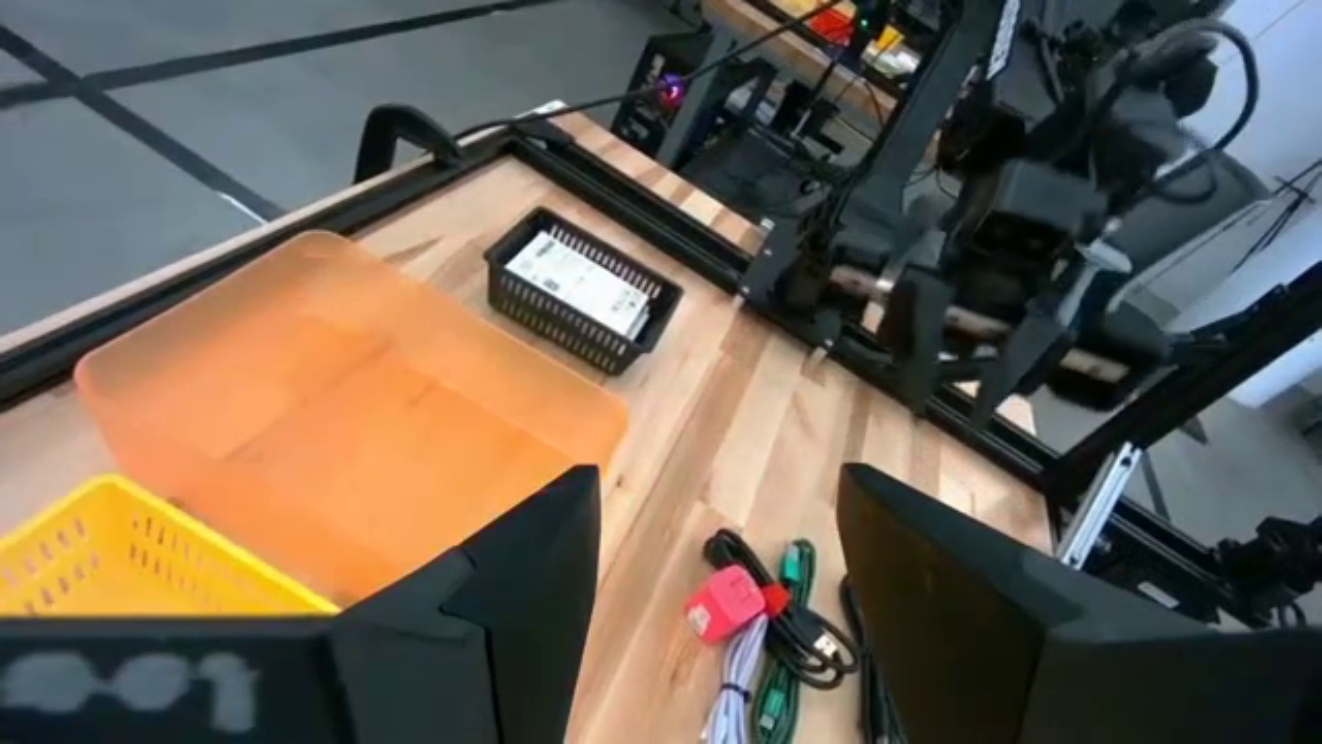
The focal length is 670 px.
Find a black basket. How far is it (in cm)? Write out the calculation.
Location: (583, 292)
Endpoints: (494, 243), (658, 339)
Size in pixels = sqrt((658 - 494)^2 + (339 - 243)^2) = 190 px
Physical size: about 15.9 cm
Depth = focal length * physical size / size in pixels = 670 * 15.9 / 190 = 56.1 cm
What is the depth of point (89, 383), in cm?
31.9
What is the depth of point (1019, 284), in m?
0.375
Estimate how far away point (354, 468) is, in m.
0.418
